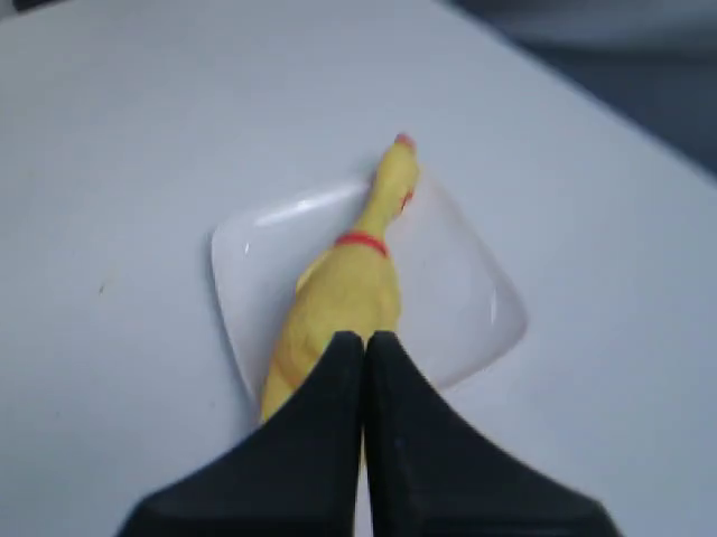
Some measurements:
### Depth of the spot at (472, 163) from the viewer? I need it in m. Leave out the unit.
0.568

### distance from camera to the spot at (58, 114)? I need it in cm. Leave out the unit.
65.3

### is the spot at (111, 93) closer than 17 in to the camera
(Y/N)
N

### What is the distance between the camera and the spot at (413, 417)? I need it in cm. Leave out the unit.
8.0

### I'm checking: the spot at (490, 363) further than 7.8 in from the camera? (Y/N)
Y

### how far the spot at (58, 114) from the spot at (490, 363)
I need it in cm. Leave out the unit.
56.0

